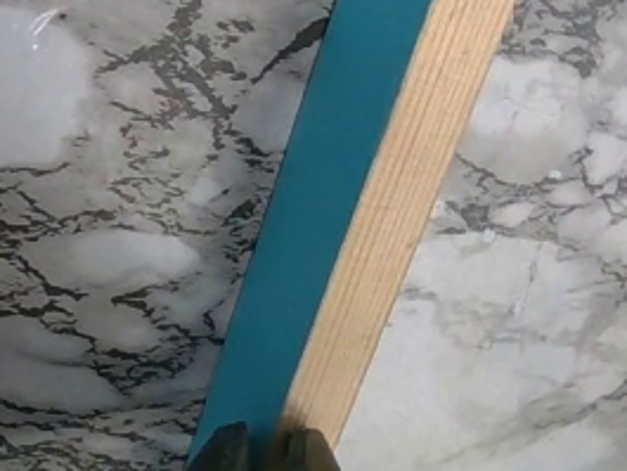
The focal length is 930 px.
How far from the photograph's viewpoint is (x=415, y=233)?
0.466 feet

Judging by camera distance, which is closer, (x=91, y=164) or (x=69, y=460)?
(x=91, y=164)

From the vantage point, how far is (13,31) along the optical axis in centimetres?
11.5

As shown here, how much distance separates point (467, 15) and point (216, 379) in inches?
2.83

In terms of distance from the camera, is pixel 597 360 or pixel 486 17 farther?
pixel 597 360

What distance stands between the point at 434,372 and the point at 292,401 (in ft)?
0.177

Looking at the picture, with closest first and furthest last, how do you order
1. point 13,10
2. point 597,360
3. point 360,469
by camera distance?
1. point 13,10
2. point 360,469
3. point 597,360

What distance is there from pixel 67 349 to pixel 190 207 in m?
0.029

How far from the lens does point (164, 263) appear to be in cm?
14.2

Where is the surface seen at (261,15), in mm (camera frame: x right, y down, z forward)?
(-7, -30, 133)

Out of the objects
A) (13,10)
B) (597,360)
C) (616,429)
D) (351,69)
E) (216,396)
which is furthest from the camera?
(616,429)

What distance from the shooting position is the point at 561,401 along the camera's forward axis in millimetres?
221

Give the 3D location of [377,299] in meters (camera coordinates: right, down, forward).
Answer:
(0.010, 0.010, 0.143)

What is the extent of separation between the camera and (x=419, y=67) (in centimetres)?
12.7

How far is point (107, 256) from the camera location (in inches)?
5.37

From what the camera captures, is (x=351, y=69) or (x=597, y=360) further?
(x=597, y=360)

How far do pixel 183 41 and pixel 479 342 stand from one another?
96mm

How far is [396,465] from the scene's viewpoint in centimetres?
19.7

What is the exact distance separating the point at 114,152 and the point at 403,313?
6.9cm

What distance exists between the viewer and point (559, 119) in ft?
0.574

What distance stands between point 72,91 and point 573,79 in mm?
93

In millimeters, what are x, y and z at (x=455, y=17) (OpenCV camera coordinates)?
(19, -29, 127)

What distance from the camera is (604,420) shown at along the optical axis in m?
0.237
